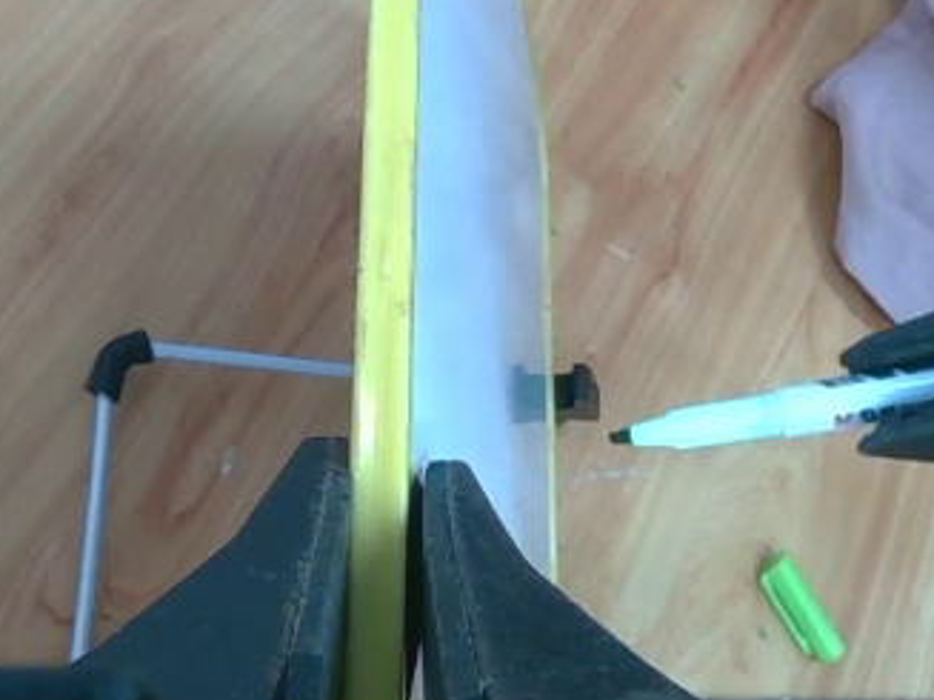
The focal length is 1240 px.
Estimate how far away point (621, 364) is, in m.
0.46
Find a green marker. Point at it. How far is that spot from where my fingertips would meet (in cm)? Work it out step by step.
Where the fingertips would meet: at (384, 475), depth ≈ 14.9 cm
Green marker: at (809, 624), depth ≈ 44.3 cm
Ahead = object depth - fingertip depth = 44.3 - 14.9 = 29.4 cm
Right of the fingertips ≈ 15.2 cm
Down from the fingertips ≈ 9.1 cm
Straight-line distance = √(ahead² + right² + down²) = √(29.4² + 15.2² + 9.1²) = 34.3 cm
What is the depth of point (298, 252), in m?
0.43
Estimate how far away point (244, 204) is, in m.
0.43
